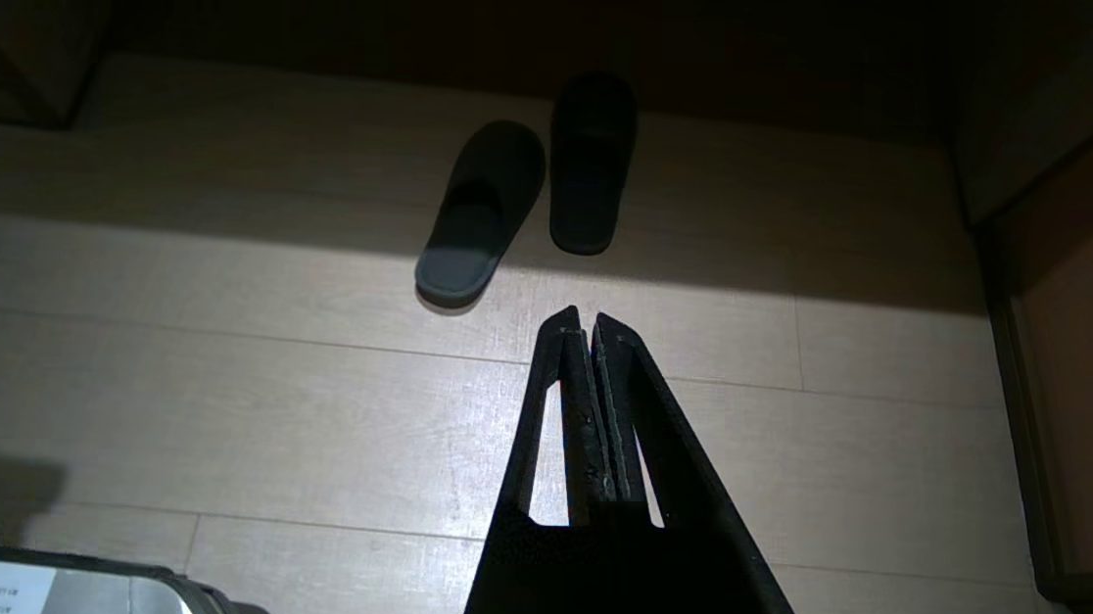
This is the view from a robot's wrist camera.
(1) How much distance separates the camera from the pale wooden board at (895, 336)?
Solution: 0.754 m
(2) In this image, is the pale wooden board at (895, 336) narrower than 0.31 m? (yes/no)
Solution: Yes
